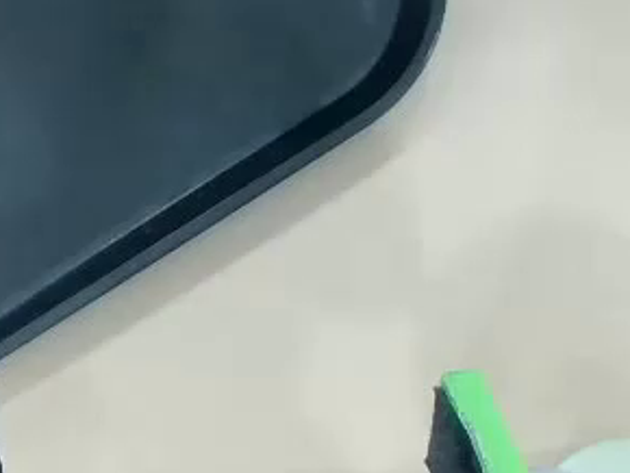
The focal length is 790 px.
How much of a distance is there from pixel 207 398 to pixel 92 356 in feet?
0.132

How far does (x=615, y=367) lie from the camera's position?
10.07 inches

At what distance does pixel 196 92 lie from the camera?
254 millimetres

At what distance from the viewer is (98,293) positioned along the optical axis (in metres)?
0.239

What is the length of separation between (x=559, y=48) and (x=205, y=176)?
0.130m

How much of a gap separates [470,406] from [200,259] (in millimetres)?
145

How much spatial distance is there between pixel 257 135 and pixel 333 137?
1.03 inches

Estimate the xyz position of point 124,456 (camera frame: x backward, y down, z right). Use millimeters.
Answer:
(-248, 74, -61)

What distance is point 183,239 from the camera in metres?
0.241

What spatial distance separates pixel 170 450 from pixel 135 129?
4.20 inches

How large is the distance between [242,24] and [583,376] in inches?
6.50

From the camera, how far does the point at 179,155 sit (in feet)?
0.828

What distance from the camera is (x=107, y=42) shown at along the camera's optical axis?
25.4 cm

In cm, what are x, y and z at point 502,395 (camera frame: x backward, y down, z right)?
(-25.4, 5.3, 6.3)

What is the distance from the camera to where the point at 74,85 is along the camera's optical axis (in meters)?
0.252

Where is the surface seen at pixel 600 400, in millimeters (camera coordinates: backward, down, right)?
(-255, 56, 99)

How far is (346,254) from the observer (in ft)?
0.837

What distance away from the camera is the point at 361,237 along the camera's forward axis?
256 mm
